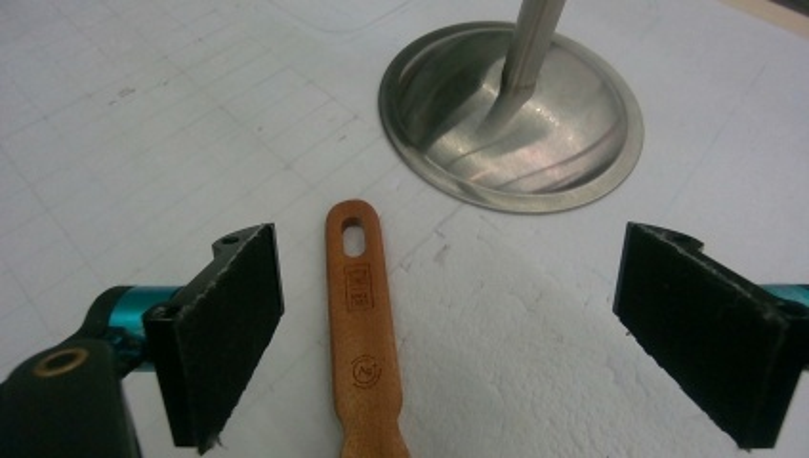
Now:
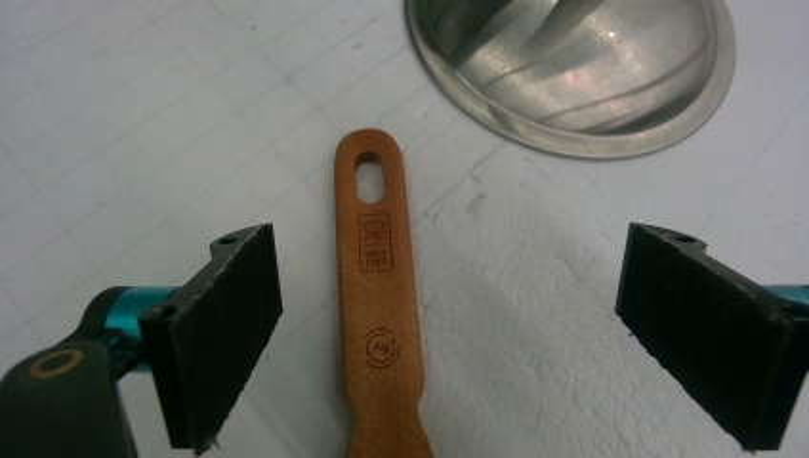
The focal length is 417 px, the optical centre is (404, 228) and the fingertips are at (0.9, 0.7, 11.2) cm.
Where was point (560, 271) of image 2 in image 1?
[514, 305]
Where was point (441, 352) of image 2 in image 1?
[417, 376]
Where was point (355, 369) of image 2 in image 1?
[344, 390]
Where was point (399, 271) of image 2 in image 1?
[379, 309]
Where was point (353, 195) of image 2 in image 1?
[341, 251]
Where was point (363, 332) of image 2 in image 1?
[350, 359]
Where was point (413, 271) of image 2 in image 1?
[390, 310]
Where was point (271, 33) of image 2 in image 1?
[275, 132]
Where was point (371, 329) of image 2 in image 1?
[356, 356]
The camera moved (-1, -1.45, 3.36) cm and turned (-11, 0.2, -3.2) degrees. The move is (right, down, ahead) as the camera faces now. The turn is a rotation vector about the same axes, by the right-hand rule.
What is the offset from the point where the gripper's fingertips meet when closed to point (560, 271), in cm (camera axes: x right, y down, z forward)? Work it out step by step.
Match in image 1: (514, 305)
Lens distortion: small
Without the rotation = (514, 305) rotated by (11, -0.2, 3.2) degrees = (508, 230)
Disparity in x = 508 - 560 = -52 px
Pixels from centre = 508 - 404 = 104 px
Depth = (focal length * move right - pixels from centre * move ahead) / disparity = (417 * (-1) - 104 * 3.36) / (-52) = (-417 - 349.44) / (-52) = -766.44 / (-52) = 14.7 cm
Right of the camera = (x - centre x) * depth / focal length = (560 - 404) * 14.7 / 417 = 5.5 cm
Down from the camera = (y - centre y) * depth / focal length = (271 - 228) * 14.7 / 417 = 1.5 cm
Offset = (right, down, depth) - fingertips = (5.5, 1.5, 14.7) - (0.9, 0.7, 11.2) = (4.6, 0.8, 3.5) cm
Between the fingers? no
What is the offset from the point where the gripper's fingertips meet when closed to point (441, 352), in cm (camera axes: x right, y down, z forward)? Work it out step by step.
Match in image 1: (417, 376)
Lens distortion: small
Without the rotation = (417, 376) rotated by (11, -0.2, 3.2) degrees = (409, 291)
Disparity in y = 291 - 352 = -61 px
Pixels from centre = 291 - 228 = 63 px
Depth = (focal length * move down - pixels from centre * move ahead) / disparity = (417 * (-1.45) - 63 * 3.36) / (-61) = (-604.65 - 211.68) / (-61) = -816.33 / (-61) = 13.4 cm
Right of the camera = (x - centre x) * depth / focal length = (441 - 404) * 13.4 / 417 = 1.2 cm
Down from the camera = (y - centre y) * depth / focal length = (352 - 228) * 13.4 / 417 = 4.0 cm
Offset = (right, down, depth) - fingertips = (1.2, 4.0, 13.4) - (0.9, 0.7, 11.2) = (0.3, 3.3, 2.2) cm
Between the fingers? no
